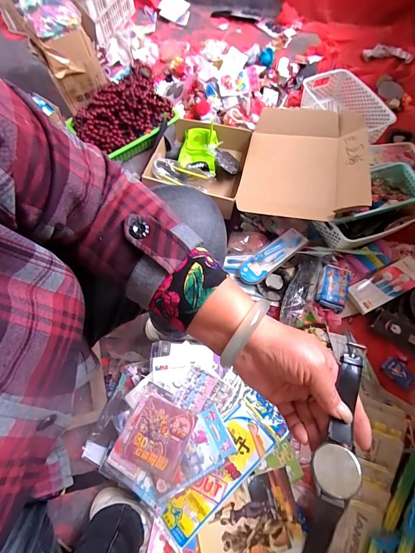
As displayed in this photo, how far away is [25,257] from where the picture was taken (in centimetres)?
22.2

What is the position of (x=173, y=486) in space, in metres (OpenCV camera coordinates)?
(-0.063, 0.394, 0.562)

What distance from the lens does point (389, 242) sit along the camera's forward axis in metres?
0.858

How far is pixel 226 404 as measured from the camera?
632mm

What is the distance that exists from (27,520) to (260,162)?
904 millimetres

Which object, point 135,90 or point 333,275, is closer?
point 333,275

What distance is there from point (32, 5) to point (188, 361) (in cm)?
115.0

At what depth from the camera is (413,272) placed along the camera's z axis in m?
0.780

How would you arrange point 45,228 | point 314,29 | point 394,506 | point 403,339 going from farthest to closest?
1. point 314,29
2. point 403,339
3. point 394,506
4. point 45,228

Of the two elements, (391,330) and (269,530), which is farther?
(391,330)

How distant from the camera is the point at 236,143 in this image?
3.351ft

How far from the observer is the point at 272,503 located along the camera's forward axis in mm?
597

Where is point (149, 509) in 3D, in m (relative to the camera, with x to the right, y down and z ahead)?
(-0.109, 0.437, 0.563)

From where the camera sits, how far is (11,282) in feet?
0.742

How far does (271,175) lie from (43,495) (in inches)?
33.00

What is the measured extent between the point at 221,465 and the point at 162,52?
1.549 m

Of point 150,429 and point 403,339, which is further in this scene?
point 403,339

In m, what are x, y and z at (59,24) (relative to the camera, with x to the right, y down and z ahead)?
(-0.457, -0.778, 0.929)

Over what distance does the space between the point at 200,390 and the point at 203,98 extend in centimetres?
99.4

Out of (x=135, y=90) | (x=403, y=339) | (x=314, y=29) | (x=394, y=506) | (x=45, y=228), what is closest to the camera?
(x=45, y=228)

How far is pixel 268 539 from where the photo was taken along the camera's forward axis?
582 millimetres

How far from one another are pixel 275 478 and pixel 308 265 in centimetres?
48.8

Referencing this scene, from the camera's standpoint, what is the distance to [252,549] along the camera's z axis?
0.573 meters
